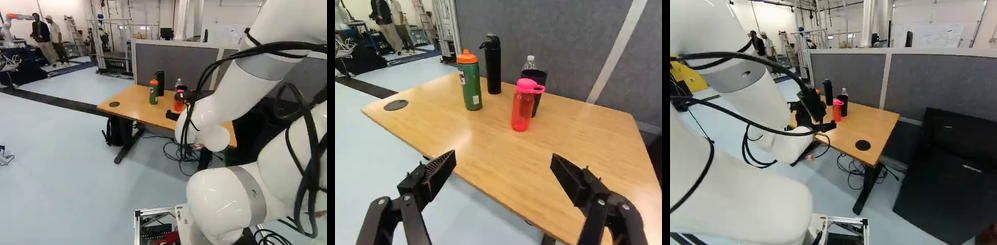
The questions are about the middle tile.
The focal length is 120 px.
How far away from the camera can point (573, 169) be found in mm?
138

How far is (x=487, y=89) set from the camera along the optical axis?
2.123 feet

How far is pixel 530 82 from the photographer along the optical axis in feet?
1.12

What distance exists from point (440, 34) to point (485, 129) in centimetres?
348.9

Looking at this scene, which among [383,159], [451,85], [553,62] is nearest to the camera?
[553,62]

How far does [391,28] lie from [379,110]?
536.2cm

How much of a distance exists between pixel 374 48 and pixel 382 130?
14.812ft

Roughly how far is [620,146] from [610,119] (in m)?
0.16

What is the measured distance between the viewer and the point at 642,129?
1.887 ft

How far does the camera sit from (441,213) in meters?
0.80

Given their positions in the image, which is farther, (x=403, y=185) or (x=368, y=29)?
(x=368, y=29)

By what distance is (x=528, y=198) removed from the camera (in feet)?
0.90

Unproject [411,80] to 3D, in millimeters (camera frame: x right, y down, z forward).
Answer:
(-1944, -1018, 2576)

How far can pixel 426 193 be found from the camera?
0.11 metres

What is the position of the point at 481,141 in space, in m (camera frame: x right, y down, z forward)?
(-0.070, 0.044, 0.396)

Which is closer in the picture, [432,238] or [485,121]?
[485,121]

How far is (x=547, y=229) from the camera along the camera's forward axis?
0.755 feet

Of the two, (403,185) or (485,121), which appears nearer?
(403,185)

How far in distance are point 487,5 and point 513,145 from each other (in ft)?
2.34

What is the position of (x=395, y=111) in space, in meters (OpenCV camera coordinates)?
(-0.446, -0.066, 0.500)

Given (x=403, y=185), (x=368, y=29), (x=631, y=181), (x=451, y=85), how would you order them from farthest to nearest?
(x=368, y=29) → (x=451, y=85) → (x=631, y=181) → (x=403, y=185)

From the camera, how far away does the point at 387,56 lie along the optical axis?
13.944ft

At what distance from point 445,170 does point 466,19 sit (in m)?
0.88
